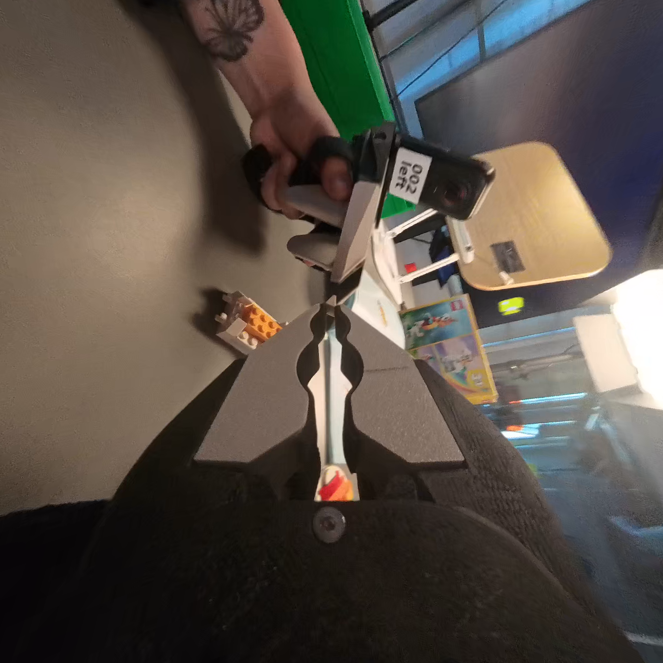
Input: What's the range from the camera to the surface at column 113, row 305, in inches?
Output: About 4.7 inches.
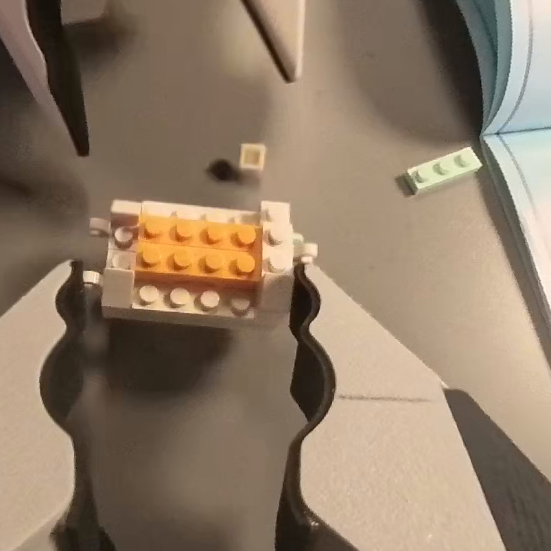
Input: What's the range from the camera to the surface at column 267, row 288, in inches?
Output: About 5.5 inches.
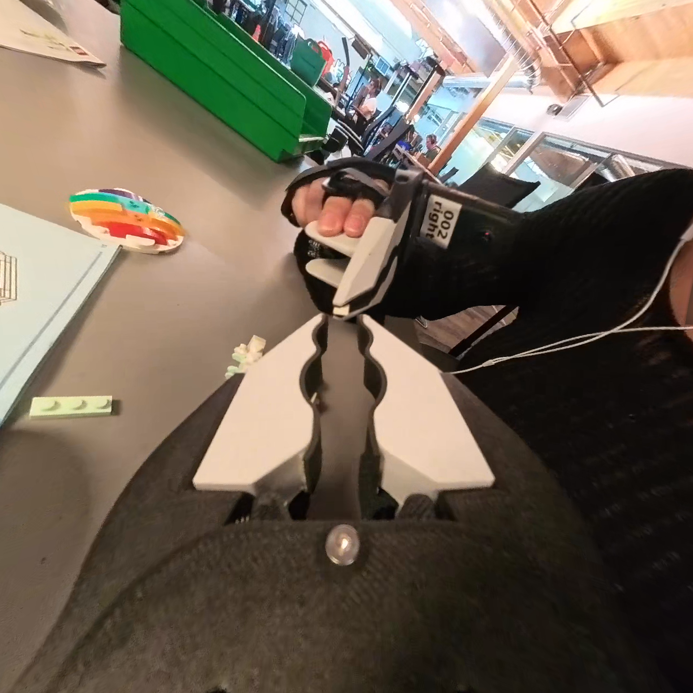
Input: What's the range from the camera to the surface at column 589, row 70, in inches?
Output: About 176.7 inches.
